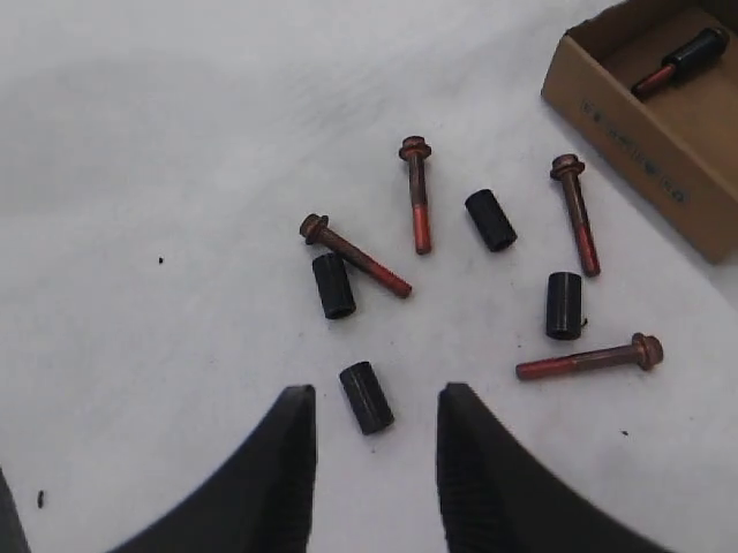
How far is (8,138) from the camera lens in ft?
1.197

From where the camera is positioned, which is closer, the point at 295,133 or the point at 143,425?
the point at 143,425

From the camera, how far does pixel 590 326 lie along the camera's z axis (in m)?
0.308

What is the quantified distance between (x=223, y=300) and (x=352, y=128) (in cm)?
13.4

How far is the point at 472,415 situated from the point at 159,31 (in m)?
0.387

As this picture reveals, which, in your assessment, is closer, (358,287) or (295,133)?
(358,287)

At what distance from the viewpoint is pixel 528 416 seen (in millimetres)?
292

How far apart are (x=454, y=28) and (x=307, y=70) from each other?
0.105 meters

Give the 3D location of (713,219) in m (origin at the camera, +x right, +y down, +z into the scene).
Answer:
(0.180, -0.017, 0.300)

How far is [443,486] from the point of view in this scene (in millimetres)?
104

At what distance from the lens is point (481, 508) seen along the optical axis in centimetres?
7.5

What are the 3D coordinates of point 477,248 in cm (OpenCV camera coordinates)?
(6.0, -0.2, 32.6)

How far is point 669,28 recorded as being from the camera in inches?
14.73

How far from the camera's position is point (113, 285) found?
0.326 m

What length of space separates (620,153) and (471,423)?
0.286 metres

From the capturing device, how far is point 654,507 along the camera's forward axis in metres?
0.275

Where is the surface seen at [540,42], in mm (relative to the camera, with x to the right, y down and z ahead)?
(111, -140, 377)

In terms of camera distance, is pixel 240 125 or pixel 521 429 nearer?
pixel 521 429

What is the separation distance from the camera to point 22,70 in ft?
1.262

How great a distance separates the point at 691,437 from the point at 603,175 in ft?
0.498

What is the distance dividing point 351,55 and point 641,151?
0.193 meters
